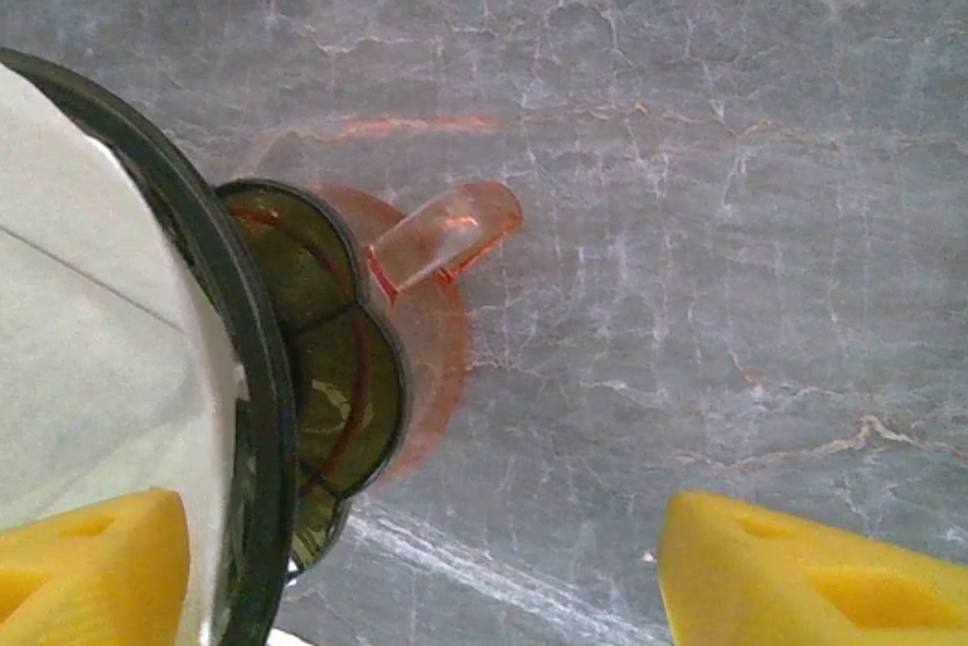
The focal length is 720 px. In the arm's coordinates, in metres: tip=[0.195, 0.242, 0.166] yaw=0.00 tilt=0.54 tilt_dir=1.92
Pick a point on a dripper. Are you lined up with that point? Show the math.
Dripper: pixel (310, 354)
Where the gripper would land: (514, 384)
Gap right in the picture ≈ -0.037 m
Gap up in the picture ≈ 0.017 m
Picture right, in the arm's axes = (cos(yaw), sin(yaw)) = (cos(0.00), sin(0.00)) = (1.000, 0.000)
Picture up, in the arm's axes = (-sin(yaw), cos(yaw)) = (0.000, 1.000)
Move = gap right * picture right + gap up * picture up = -0.037 * (1.000, 0.000) + 0.017 * (0.000, 1.000) = (-0.037, 0.017) m
New position = tip + move = (0.195, 0.242) + (-0.037, 0.017) = (0.158, 0.259) m
Length of the move = sqrt((-0.037)^2 + 0.017^2) = 0.041 m
Lined up (within 0.02 m)? 0.041 >= 0.02, so no
